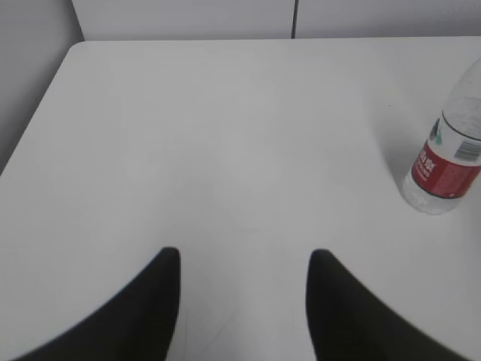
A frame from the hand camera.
lateral gap to the bottle near (447, 162):
right 19.9 cm
the bottle near (447, 162) depth:
36.5 cm
